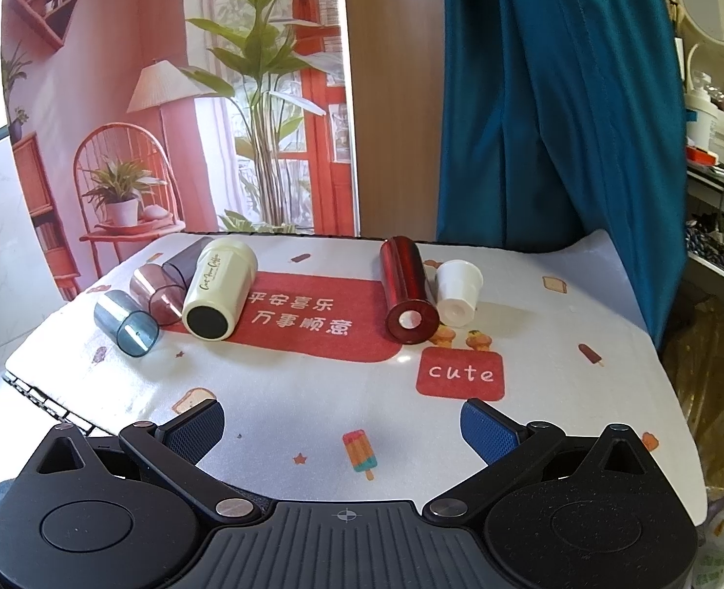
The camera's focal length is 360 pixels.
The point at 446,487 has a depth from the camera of 25.0 cm.
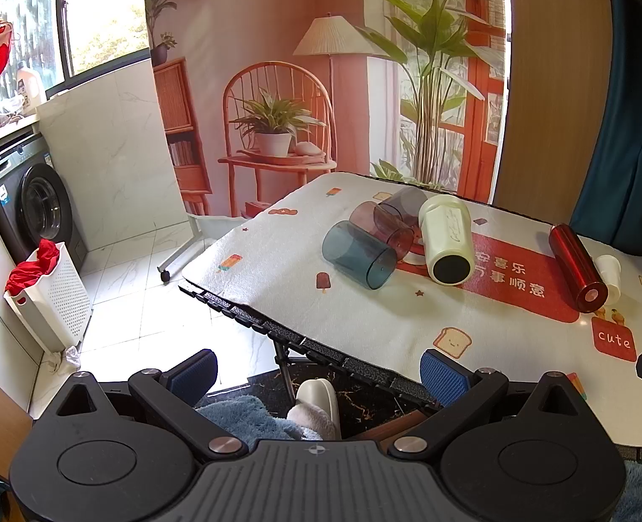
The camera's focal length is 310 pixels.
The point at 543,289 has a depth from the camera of 39.7 cm.
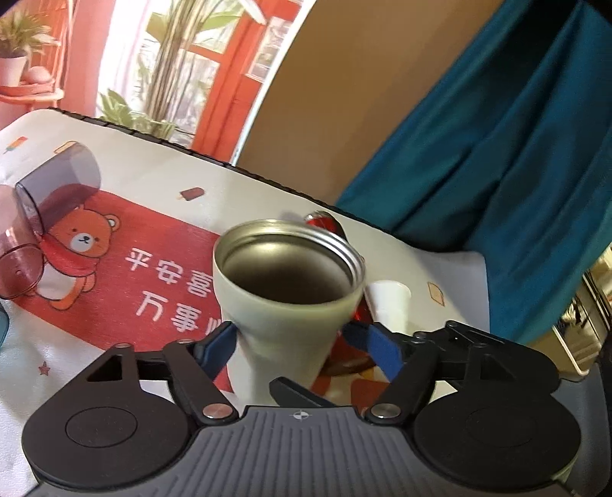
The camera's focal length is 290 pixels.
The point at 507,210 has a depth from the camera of 34.5 cm.
